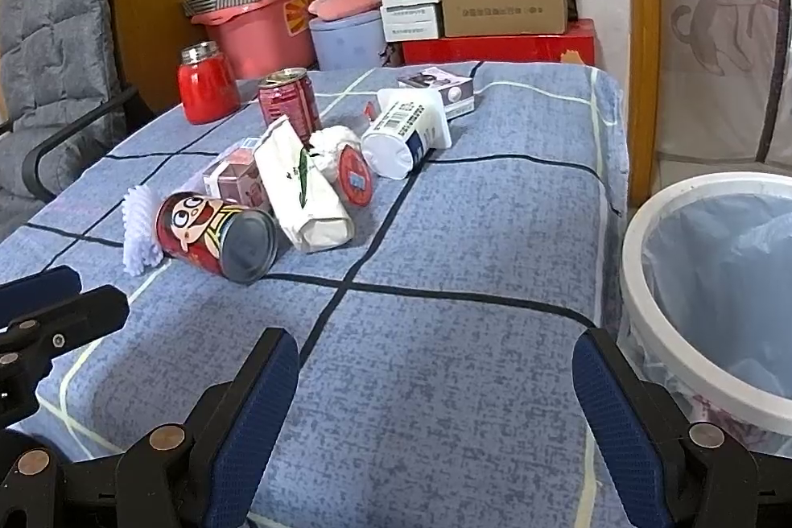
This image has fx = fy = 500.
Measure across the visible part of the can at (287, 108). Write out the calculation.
True span ≈ 4.9 cm
Endpoints: (262, 114), (315, 102)
Apparent span = √((315 - 262)² + (114 - 102)²) = 54 px
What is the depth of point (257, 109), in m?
0.61
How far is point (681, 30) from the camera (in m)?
1.17
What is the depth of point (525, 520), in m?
0.17
